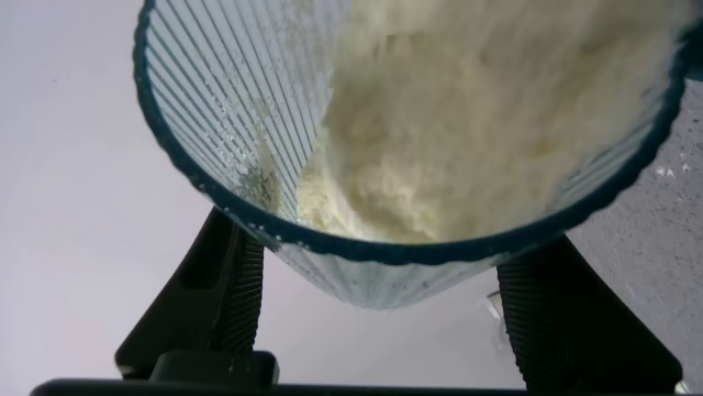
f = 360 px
Q: What is the distance between the camera and point column 44, row 151?
A: 49.8 cm
Q: Estimate the depth separation of point column 44, row 202 relative to point column 698, row 206.
A: 27.8 cm
Q: Order point column 79, row 364 and point column 52, row 278 by distance to the camera: which is closest?
A: Point column 52, row 278
Q: Let me know the depth of point column 668, row 253.
A: 33.1 cm
Q: If I'm looking through this camera, how far away is point column 207, row 311?
A: 7.8 cm
Q: Please determine how far apart point column 79, row 364 and point column 44, row 151 are.
A: 53.2 cm
